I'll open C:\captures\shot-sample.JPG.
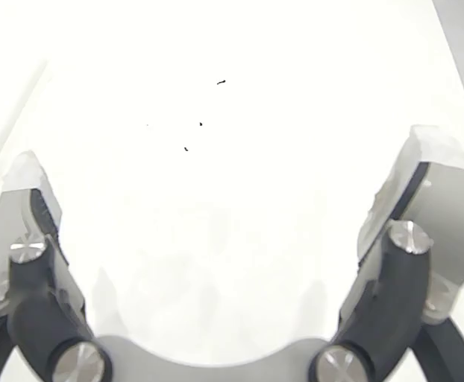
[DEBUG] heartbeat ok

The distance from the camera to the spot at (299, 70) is 0.296 m.
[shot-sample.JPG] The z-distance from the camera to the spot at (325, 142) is 0.270 m.
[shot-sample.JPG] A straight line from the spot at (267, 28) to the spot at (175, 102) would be 0.124 m long.
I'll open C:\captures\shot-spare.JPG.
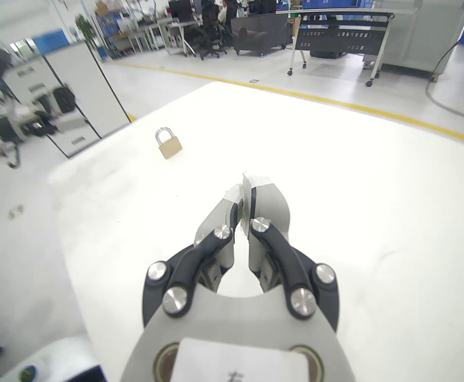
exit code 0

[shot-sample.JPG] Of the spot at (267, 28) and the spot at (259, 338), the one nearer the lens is the spot at (259, 338).
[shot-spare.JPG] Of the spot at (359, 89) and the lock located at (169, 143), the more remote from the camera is the spot at (359, 89).
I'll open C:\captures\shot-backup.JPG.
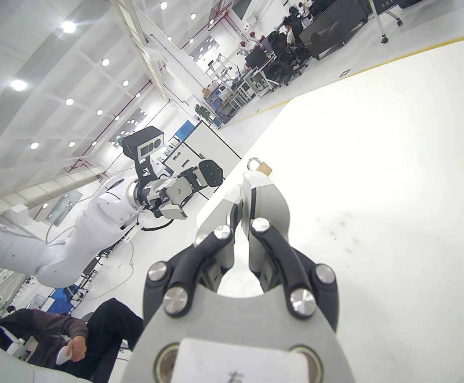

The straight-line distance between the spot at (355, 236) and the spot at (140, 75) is 6.697 m.
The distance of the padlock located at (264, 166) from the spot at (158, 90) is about 6.519 m.
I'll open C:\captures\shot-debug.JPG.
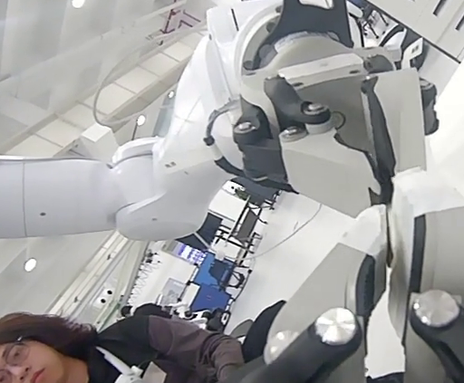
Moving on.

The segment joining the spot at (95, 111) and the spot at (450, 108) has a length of 6.294 m.
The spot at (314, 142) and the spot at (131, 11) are 6.654 m apart.
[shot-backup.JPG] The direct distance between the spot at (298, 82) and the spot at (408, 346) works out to 4.005 m.
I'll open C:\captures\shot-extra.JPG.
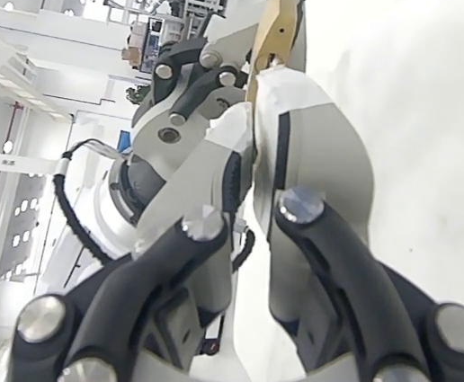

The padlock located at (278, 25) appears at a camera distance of 0.155 m.
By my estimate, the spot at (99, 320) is 0.072 m from the camera.
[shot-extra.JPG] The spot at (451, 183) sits 0.195 m from the camera.
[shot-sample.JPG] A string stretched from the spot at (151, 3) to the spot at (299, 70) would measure 0.150 m.
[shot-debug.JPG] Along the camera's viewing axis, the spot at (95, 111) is 6.359 m out.
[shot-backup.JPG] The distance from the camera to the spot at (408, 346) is 0.108 m.
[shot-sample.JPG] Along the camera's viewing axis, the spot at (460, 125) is 0.299 m out.
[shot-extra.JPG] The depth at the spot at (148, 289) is 0.077 m.
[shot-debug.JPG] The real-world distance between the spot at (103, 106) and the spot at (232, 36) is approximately 6.405 m.
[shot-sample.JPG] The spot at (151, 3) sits 0.304 m from the camera.
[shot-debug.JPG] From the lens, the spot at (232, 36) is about 0.310 m away.
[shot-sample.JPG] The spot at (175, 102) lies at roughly 0.262 m from the camera.
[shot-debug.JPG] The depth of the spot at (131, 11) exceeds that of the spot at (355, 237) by 6.143 m.
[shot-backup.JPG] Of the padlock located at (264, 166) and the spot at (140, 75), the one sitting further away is the spot at (140, 75).
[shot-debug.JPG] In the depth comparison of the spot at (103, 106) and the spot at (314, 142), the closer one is the spot at (314, 142).
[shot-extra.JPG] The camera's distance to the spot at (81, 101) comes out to 5.993 m.
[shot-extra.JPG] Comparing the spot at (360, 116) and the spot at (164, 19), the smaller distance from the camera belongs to the spot at (360, 116).
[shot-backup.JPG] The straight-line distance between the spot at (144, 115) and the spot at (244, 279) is 6.611 m.
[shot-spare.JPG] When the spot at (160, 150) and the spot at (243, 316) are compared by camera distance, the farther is the spot at (160, 150).
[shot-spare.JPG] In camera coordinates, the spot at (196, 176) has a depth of 0.328 m.
